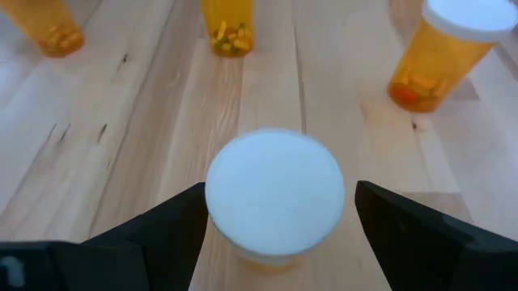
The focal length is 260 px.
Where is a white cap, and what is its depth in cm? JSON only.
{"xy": [276, 191], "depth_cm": 8.5}
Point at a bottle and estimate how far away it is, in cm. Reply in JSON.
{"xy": [464, 25], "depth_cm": 13.5}
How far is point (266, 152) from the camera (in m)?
0.092
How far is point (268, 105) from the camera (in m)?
0.194
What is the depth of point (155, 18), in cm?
25.7
